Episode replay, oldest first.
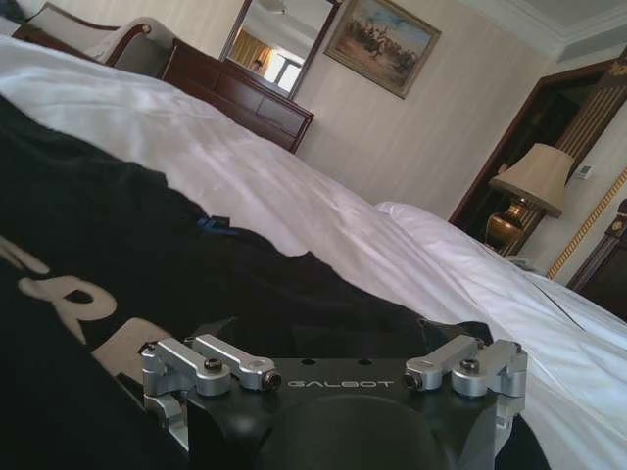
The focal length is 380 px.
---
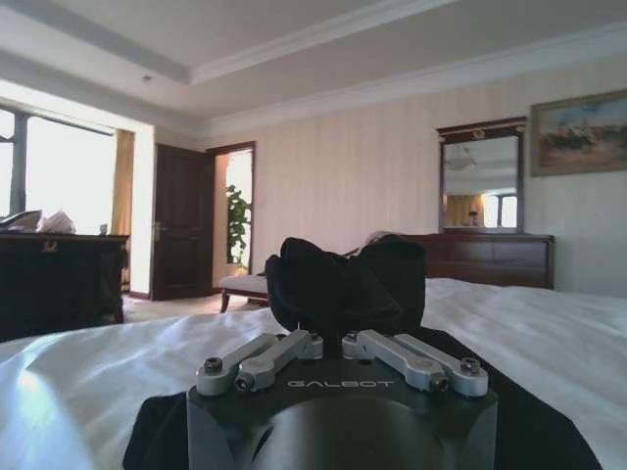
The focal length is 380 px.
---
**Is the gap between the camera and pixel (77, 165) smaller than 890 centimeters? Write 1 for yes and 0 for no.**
1

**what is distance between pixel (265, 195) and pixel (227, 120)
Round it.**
120 centimeters

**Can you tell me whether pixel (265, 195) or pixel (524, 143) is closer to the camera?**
Pixel (524, 143)

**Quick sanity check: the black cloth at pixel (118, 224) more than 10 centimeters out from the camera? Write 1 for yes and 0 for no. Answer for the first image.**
1

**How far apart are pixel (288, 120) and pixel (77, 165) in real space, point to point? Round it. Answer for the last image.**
267 centimeters

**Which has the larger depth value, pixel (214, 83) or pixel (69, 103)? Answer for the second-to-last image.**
Pixel (214, 83)

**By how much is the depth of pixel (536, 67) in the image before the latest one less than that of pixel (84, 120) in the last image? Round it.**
127 centimeters

